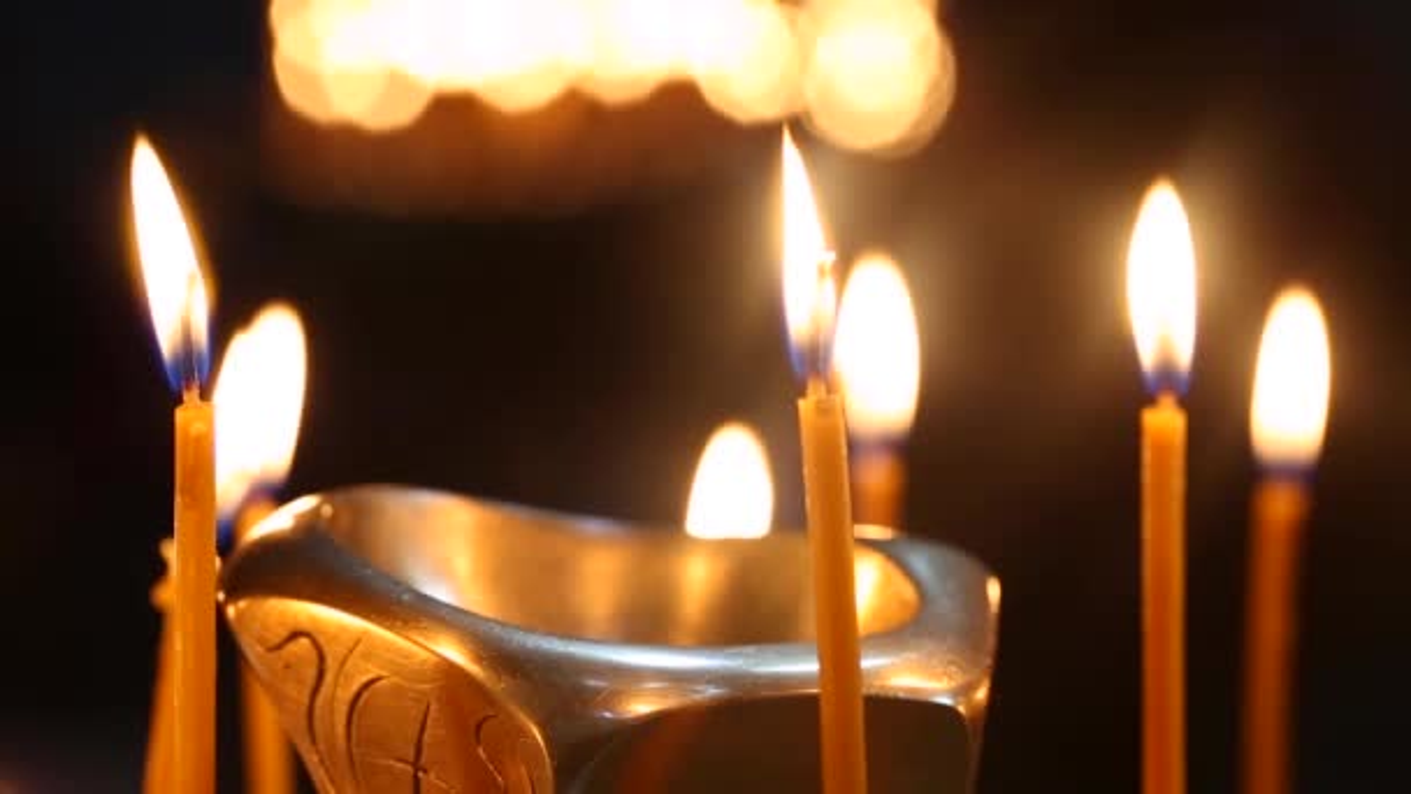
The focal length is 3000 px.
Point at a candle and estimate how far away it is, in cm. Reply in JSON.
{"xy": [878, 384], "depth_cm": 52.4}
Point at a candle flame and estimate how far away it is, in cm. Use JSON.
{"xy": [170, 270], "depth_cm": 36.6}
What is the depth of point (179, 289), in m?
0.362
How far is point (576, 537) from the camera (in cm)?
40.5
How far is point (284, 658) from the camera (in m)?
0.362
